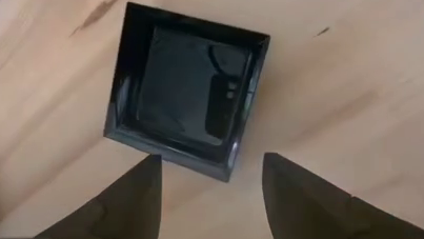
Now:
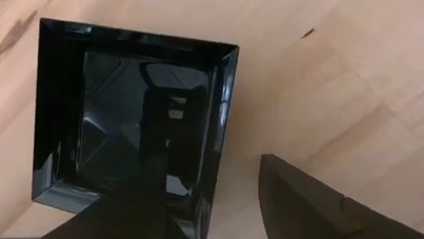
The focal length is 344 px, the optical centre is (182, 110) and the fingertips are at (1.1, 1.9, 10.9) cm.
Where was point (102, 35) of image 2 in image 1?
[170, 18]
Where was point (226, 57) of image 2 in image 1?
[260, 43]
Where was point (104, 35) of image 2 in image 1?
[171, 18]
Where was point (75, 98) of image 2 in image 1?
[142, 62]
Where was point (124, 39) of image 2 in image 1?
[186, 22]
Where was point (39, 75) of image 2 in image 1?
[121, 43]
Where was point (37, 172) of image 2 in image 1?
[110, 115]
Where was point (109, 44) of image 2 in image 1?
[173, 25]
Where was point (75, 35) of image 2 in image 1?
[150, 16]
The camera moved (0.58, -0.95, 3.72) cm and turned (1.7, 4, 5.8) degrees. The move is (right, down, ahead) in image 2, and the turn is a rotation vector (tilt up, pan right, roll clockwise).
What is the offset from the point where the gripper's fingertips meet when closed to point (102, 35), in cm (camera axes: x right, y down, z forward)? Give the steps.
In image 1: (170, 18)
Lens distortion: small
Without the rotation = (170, 18) rotated by (-1.7, -4, -5.8) degrees = (137, 31)
Parallax in x = 137 - 102 = 35 px
Pixels from centre = 137 - 182 = -45 px
Depth = (focal length * move right - pixels from centre * move ahead) / parallax = (344 * 0.58 - (-45) * 3.72) / 35 = (199.52 - (-167.4)) / 35 = 366.92 / 35 = 10.5 cm
Right of the camera = (x - centre x) * depth / focal length = (102 - 182) * 10.5 / 344 = -2.4 cm
Down from the camera = (y - centre y) * depth / focal length = (35 - 110) * 10.5 / 344 = -2.3 cm
Offset = (right, down, depth) - fingertips = (-2.4, -2.3, 10.5) - (1.1, 1.9, 10.9) = (-3.5, -4.2, -0.4) cm
If I closed now, would that point be between the fingertips? no
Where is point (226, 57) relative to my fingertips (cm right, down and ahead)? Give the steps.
In image 1: (260, 43)
Lens distortion: small
Without the rotation = (260, 43) rotated by (-1.7, -4, -5.8) degrees = (228, 48)
Parallax in y = 48 - 57 = -9 px, too small to triangulate
Depth ≈ 9.1 cm
Right of the camera = (x - centre x) * depth / focal length = (226 - 182) * 9.1 / 344 = 1.2 cm
Down from the camera = (y - centre y) * depth / focal length = (57 - 110) * 9.1 / 344 = -1.4 cm
Offset = (right, down, depth) - fingertips = (1.2, -1.4, 9.1) - (1.1, 1.9, 10.9) = (0.1, -3.3, -1.8) cm
If I closed now, would that point be between the fingertips? no
